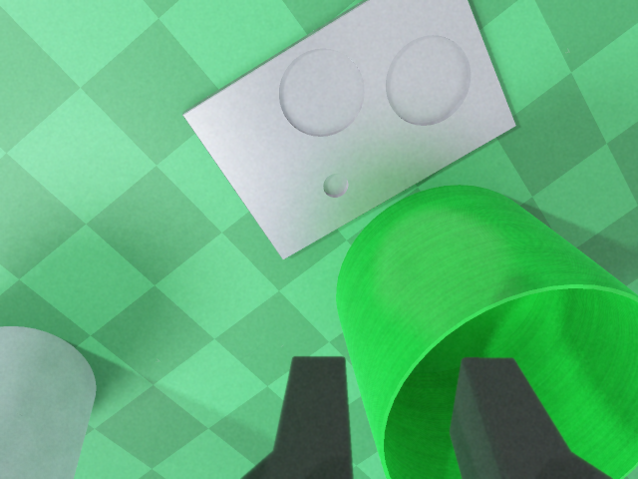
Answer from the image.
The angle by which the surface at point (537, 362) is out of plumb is 1°.
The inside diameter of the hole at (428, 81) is 4.6 cm.
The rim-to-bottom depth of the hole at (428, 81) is 0.5 cm.
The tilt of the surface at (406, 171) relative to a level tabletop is 0°.
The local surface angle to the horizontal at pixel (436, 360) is 0°.
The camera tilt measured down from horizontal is 63°.
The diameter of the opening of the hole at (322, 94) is 4.5 cm.
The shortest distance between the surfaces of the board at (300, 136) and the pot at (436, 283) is 0.8 cm.
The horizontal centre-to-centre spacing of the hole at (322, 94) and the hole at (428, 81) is 5.7 cm.
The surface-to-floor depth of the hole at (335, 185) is 0.4 cm.
